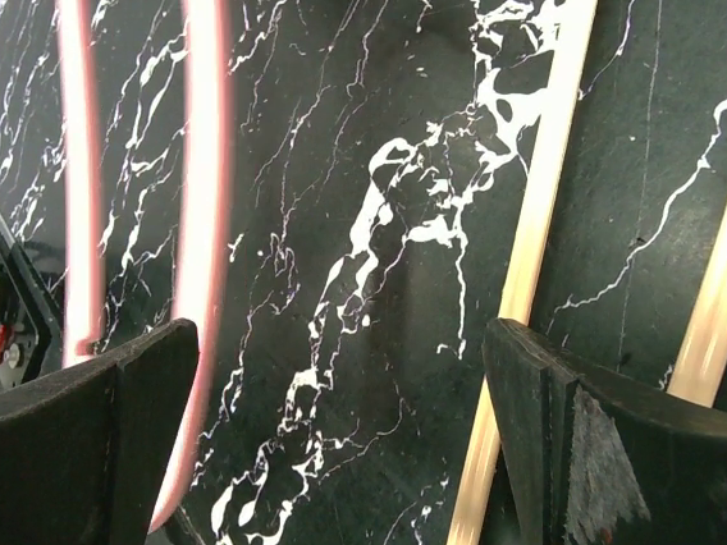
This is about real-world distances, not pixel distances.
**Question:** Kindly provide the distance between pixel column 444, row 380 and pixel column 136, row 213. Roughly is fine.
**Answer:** 24 centimetres

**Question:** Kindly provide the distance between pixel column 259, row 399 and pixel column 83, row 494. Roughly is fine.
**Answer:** 15 centimetres

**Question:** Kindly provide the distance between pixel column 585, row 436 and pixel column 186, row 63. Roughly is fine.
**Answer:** 30 centimetres

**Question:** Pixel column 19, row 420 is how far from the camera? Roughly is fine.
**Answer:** 7 centimetres

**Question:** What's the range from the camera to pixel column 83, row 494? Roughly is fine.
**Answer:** 9 centimetres

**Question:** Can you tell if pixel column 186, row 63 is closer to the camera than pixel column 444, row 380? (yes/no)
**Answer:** no

